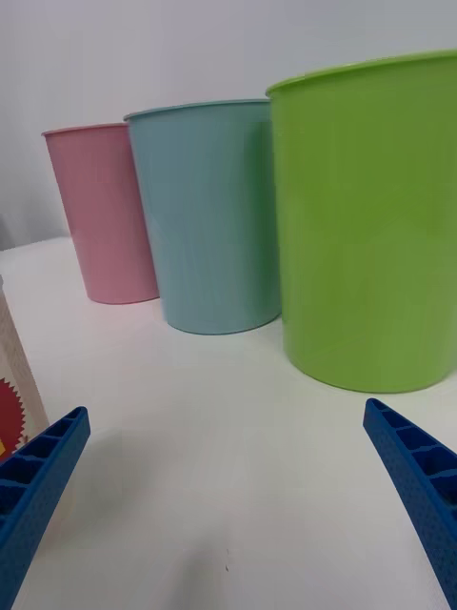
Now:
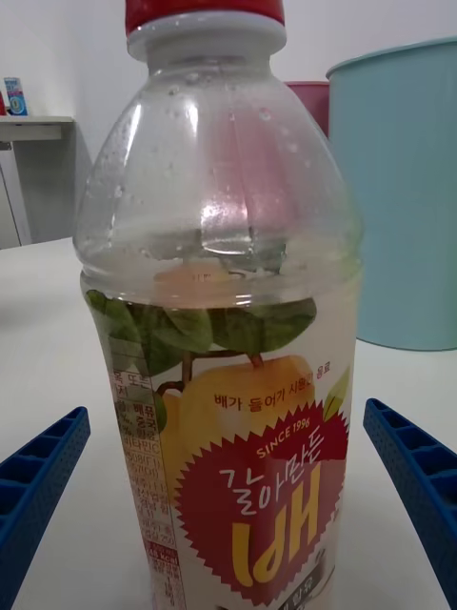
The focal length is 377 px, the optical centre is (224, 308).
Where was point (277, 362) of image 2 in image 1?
out of view
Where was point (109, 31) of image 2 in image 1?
out of view
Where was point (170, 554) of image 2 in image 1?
out of view
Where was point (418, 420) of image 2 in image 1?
[194, 386]
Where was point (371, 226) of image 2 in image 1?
[169, 240]
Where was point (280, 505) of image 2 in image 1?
out of view
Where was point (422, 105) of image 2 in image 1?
[179, 149]
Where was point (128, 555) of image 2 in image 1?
out of view
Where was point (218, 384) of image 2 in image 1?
out of view
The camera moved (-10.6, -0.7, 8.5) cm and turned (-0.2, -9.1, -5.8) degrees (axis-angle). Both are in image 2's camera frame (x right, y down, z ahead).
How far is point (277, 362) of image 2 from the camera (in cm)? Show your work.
In image 1: out of view, so can't triangulate
Depth by eye ~ 7.1 cm
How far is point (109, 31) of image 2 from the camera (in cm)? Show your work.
In image 1: out of view, so can't triangulate
Depth by eye ~ 97.3 cm
